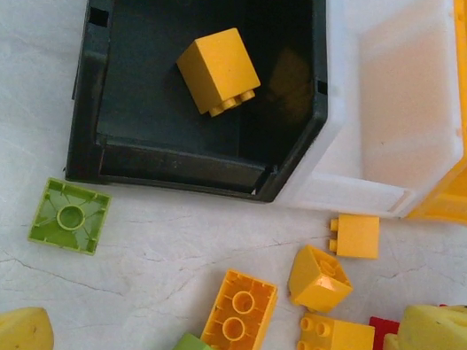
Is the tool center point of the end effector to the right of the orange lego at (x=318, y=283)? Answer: no
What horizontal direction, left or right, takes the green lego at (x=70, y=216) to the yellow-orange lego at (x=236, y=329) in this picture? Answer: right
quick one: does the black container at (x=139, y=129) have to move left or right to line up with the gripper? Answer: right
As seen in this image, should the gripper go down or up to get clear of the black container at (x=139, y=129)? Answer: down
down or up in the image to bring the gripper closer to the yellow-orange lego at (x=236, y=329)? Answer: down
